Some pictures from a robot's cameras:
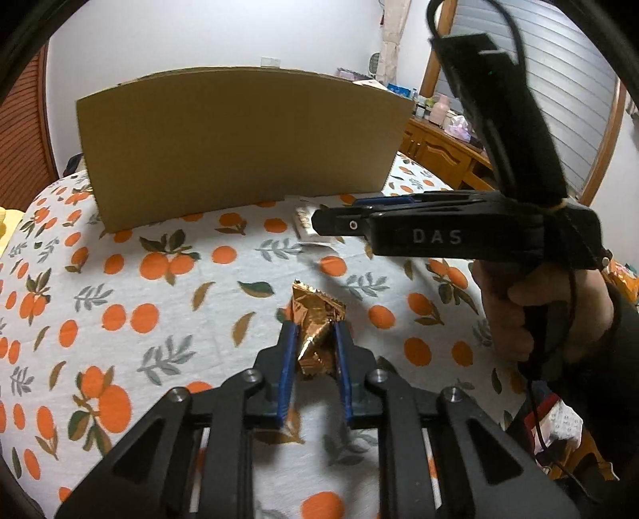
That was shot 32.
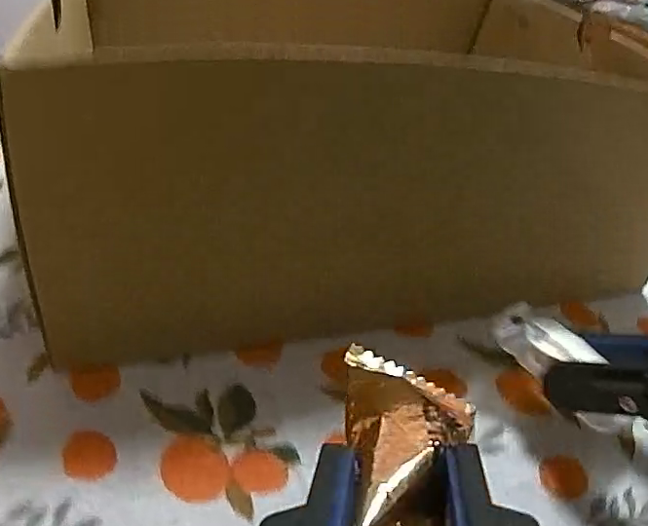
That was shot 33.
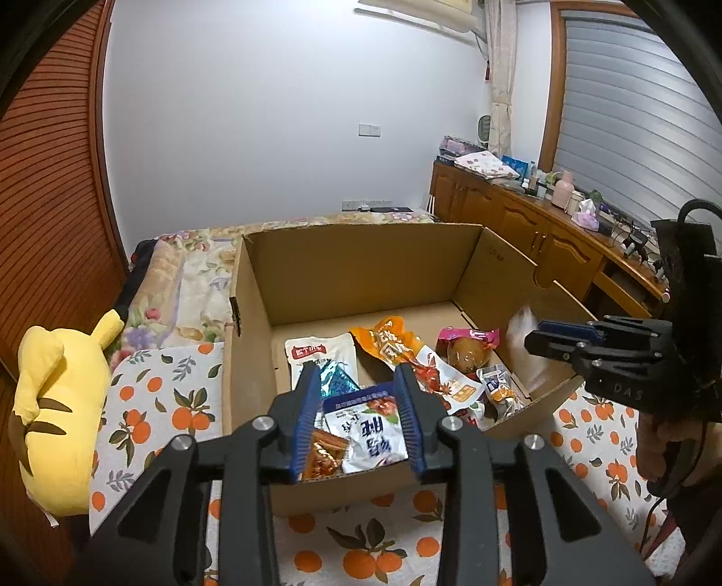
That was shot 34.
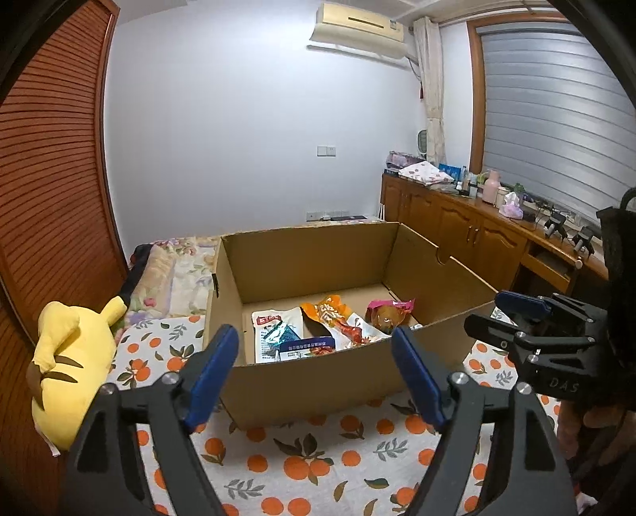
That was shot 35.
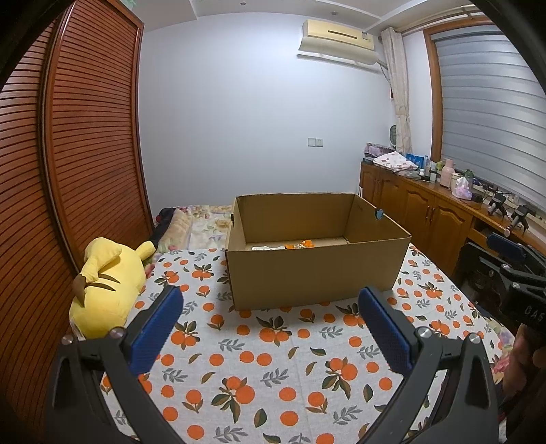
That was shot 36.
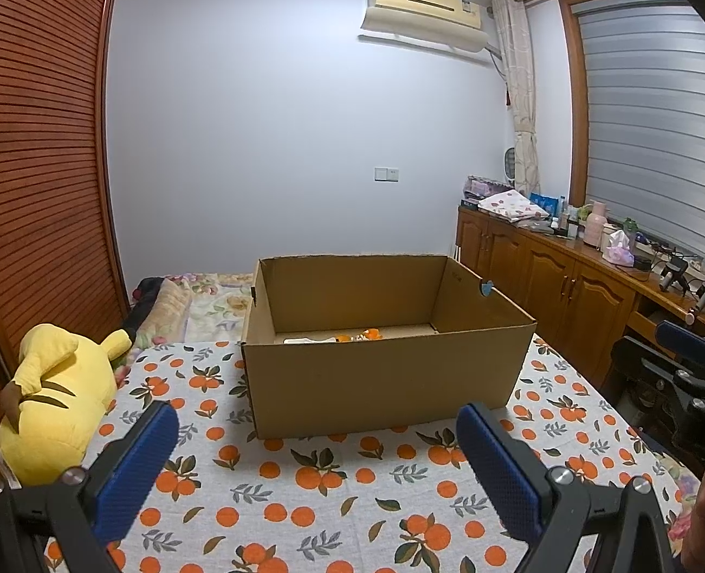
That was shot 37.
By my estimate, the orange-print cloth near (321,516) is 24 centimetres from the camera.
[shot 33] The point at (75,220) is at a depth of 18 centimetres.
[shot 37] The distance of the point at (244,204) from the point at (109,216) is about 109 centimetres.
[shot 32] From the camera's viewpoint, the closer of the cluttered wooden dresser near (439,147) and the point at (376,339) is the point at (376,339).
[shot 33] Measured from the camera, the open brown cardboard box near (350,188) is 21 centimetres away.
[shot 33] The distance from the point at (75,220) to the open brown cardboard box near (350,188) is 9 centimetres.
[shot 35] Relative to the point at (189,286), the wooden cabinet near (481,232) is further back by 37 centimetres.
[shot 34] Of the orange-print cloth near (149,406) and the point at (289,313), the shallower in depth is the orange-print cloth near (149,406).
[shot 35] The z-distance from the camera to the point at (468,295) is 27 centimetres.
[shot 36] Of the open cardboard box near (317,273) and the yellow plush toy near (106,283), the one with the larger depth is the yellow plush toy.
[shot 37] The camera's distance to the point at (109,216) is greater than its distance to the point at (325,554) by 81 centimetres.
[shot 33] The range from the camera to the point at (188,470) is 19 centimetres.
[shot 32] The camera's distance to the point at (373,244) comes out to 11 centimetres.
